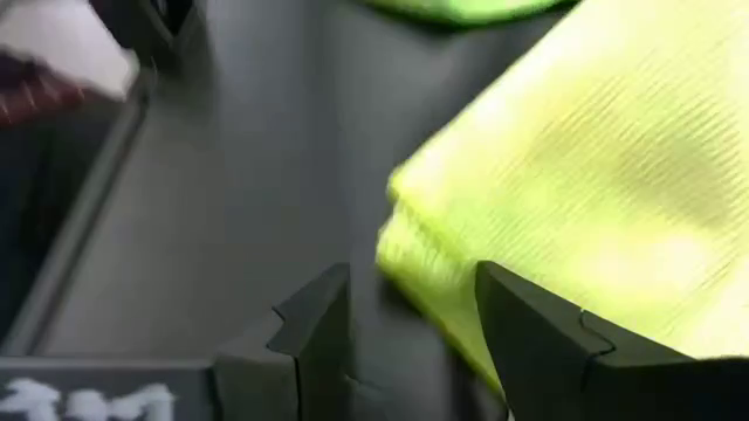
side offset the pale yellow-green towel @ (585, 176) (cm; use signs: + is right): 6
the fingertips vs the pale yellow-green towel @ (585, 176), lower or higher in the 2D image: lower
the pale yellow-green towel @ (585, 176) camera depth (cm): 12
